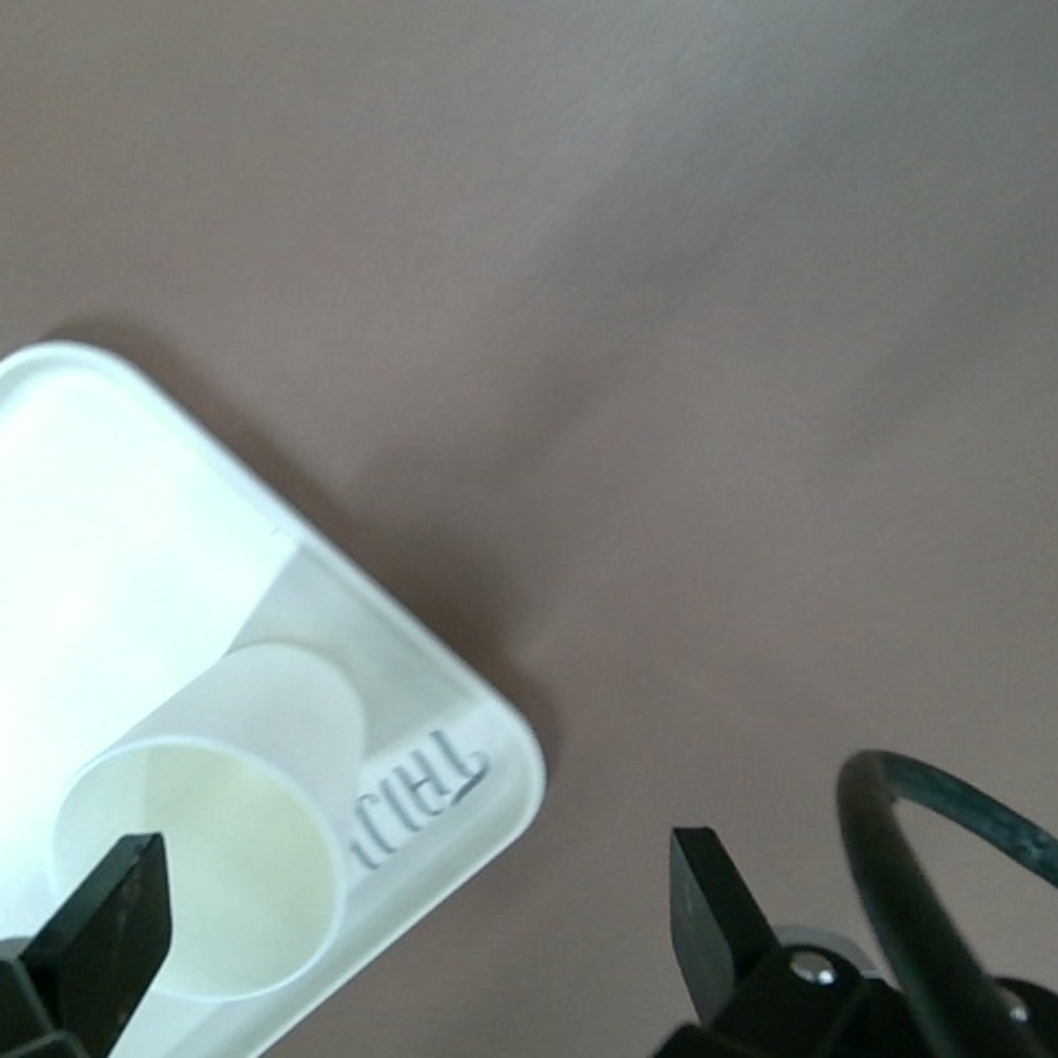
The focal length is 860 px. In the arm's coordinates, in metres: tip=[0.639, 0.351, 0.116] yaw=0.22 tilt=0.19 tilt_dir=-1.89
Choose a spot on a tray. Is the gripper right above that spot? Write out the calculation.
Tray: pixel (76, 552)
Spot straight below the gripper: (472, 617)
Error right in the picture ≈ -0.128 m
Error up in the picture ≈ 0.023 m
Picture right, in the arm's axes = (cos(yaw), sin(yaw)) = (cos(0.22), sin(0.22)) = (0.976, 0.218)
Picture up, in the arm's axes = (-sin(yaw), cos(yaw)) = (-0.218, 0.976)
Move = error right * picture right + error up * picture up = -0.128 * (0.976, 0.218) + 0.023 * (-0.218, 0.976) = (-0.130, -0.005) m
Target = tip + move = (0.639, 0.351) + (-0.130, -0.005) = (0.509, 0.346) m
Length of the move = sqrt((-0.130)^2 + (-0.005)^2) = 0.130 m
Lined up (within 0.02 m)? 0.130 >= 0.02, so no
